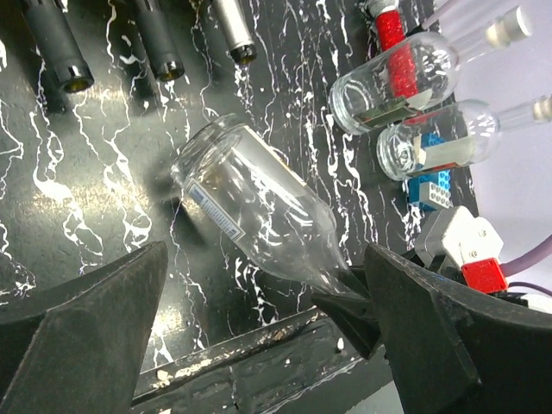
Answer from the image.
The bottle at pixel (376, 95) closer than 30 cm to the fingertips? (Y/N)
N
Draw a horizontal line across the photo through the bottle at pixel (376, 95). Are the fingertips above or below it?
below
